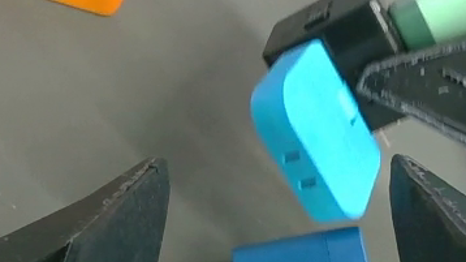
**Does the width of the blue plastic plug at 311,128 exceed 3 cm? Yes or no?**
Yes.

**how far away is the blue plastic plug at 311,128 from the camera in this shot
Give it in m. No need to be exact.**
Approx. 0.19 m.

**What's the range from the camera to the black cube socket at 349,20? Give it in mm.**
Approx. 223 mm.

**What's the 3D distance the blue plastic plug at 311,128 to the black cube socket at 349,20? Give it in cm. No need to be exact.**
Approx. 6 cm.

